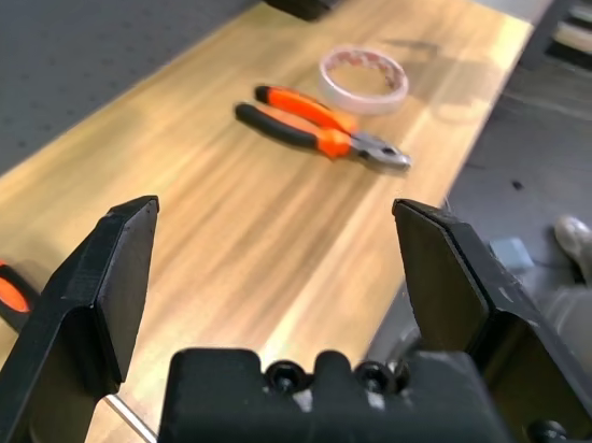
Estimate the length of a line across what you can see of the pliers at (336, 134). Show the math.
Real size ≈ 14.2 cm
Opposite edges: (261, 105), (410, 164)
Size in pixels = √((410 − 261)² + (164 − 105)²) = 160 px
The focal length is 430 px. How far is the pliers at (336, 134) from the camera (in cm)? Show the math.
Depth = focal length × real size ÷ size in pixels = 430 × 14.2 ÷ 160 = 38.2 cm
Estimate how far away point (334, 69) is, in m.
0.44
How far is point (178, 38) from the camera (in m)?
0.42
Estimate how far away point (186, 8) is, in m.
0.41
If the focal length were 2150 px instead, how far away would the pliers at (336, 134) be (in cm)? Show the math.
Depth = focal length × real size ÷ size in pixels = 2150 × 14.2 ÷ 160 = 190.8 cm
